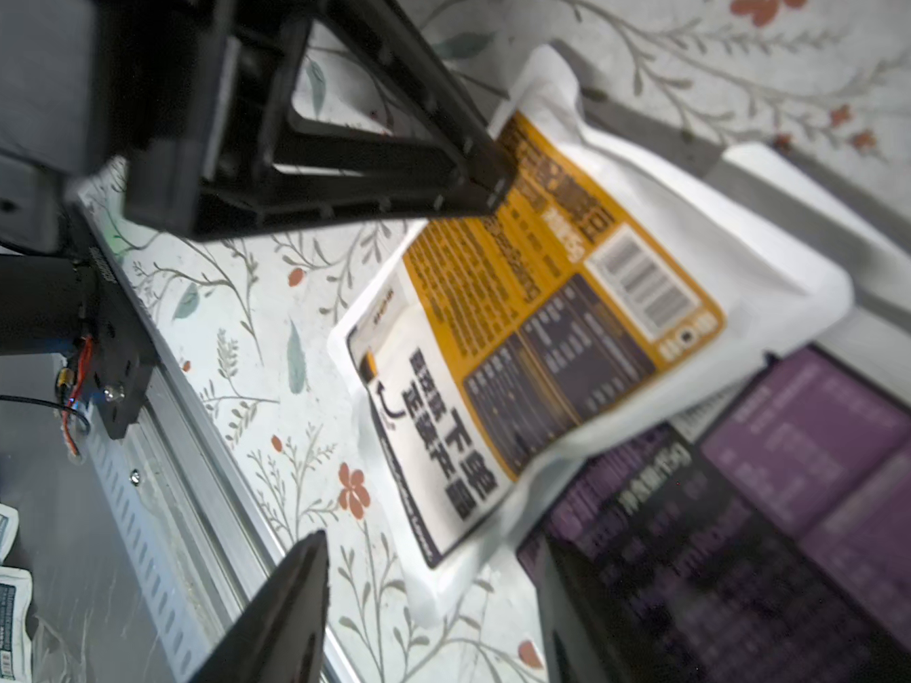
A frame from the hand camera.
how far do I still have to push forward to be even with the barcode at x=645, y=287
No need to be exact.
Approximately 3 cm.
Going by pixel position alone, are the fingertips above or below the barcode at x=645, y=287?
Below.
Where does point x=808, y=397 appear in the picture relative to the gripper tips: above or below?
Above.
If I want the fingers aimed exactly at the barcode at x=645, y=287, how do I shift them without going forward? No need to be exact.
Right by 5 cm / up by 5 cm.
